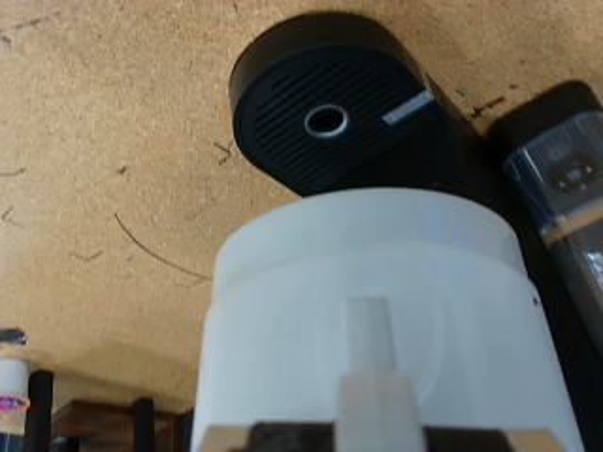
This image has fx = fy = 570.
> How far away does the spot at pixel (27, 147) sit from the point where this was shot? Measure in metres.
around 0.387 m
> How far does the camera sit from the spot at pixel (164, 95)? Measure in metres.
around 0.366 m
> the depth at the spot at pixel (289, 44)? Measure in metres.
around 0.320 m
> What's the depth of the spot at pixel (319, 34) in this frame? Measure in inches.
around 12.6 in
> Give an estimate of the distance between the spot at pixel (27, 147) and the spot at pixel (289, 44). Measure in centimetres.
around 19.5 cm
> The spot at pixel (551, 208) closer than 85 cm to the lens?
yes
